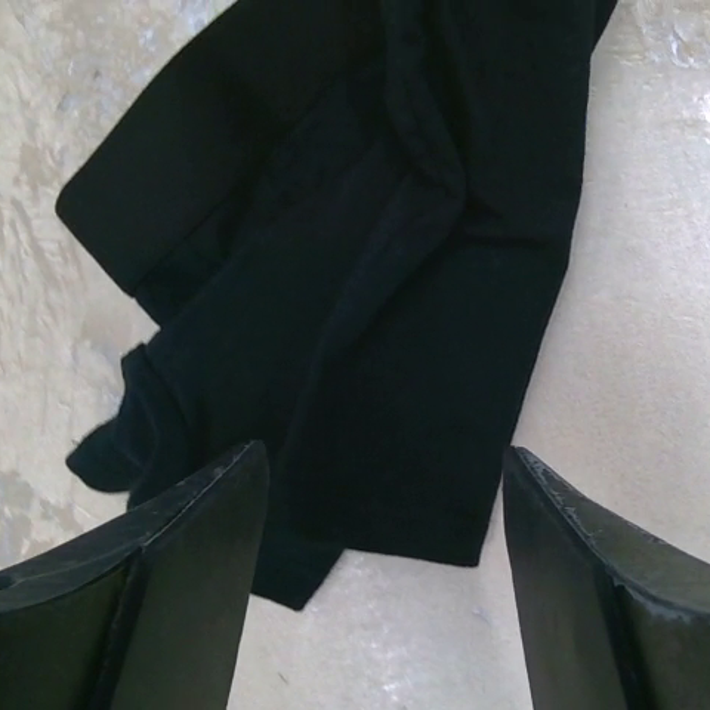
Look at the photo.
Is the gripper lined up with the cloth near <321, 198> to within 5 cm? Answer yes or no. -> Yes.
The cloth near <321, 198>: how far in front of the fingers, along the direction the hand points (centimetres)? -> 9.7 cm.
